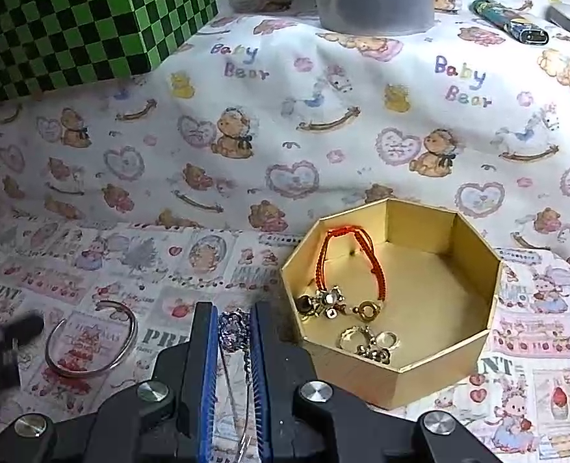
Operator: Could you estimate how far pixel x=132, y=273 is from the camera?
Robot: ~282 mm.
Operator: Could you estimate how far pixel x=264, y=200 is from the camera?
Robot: ~285 mm.
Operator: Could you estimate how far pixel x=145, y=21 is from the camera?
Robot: ~195 mm.
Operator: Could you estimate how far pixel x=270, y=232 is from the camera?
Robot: ~306 mm.
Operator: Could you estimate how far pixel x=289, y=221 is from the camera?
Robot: ~295 mm.
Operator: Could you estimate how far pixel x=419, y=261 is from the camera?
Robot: ~260 mm.
